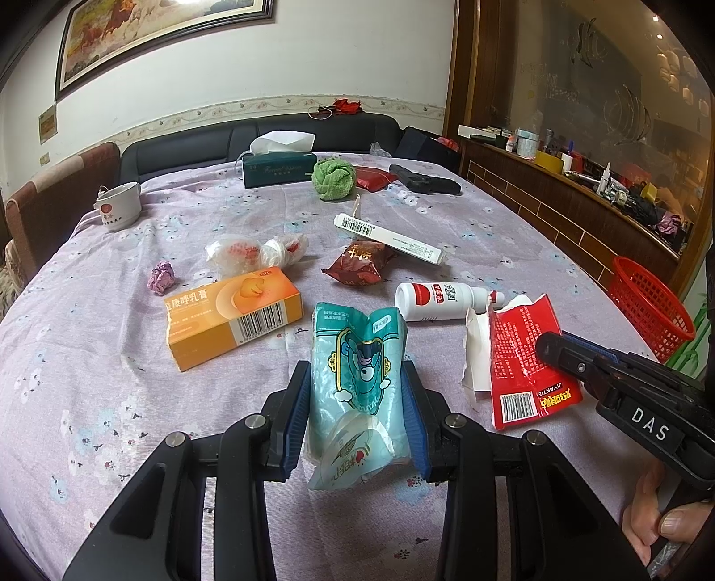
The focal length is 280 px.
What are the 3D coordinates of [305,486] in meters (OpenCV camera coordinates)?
(-0.026, 0.096, 0.114)

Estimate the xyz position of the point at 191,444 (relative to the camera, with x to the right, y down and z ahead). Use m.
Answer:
(-0.051, 0.045, 0.065)

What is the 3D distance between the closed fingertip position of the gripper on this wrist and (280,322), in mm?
88

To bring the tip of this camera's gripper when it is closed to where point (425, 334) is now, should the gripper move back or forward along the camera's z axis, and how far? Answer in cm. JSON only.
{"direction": "forward", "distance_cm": 7.7}

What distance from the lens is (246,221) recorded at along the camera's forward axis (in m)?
0.35

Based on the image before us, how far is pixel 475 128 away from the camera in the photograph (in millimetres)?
1058

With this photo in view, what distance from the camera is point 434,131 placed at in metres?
1.61

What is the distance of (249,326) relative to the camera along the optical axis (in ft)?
0.59

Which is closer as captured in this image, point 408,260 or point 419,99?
point 408,260

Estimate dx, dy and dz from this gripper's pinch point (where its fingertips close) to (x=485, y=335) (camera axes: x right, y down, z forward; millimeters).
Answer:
(77, -12, 20)

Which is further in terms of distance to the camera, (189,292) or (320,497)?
(189,292)

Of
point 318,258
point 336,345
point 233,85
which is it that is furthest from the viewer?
point 233,85

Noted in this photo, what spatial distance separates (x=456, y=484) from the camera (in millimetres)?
53

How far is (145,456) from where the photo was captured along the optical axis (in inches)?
4.13

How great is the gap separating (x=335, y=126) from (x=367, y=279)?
1.47 metres

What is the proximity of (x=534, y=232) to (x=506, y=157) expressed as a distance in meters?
0.71

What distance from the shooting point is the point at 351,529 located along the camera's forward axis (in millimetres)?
97

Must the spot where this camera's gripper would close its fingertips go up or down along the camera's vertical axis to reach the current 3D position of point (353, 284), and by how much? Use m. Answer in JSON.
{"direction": "up", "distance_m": 0.046}

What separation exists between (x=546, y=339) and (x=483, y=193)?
1.633 feet

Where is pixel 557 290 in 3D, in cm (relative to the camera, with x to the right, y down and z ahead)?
(24.6, -0.9, 27.1)

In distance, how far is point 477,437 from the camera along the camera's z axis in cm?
6.8

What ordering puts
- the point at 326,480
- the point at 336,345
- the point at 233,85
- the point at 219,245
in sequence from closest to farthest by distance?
the point at 326,480
the point at 336,345
the point at 219,245
the point at 233,85

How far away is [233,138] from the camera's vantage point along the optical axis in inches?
48.68

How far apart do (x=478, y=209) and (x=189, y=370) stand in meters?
0.50

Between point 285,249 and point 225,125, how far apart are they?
1558mm

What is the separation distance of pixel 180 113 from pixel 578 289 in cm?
208.8

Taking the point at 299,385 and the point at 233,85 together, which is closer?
the point at 299,385
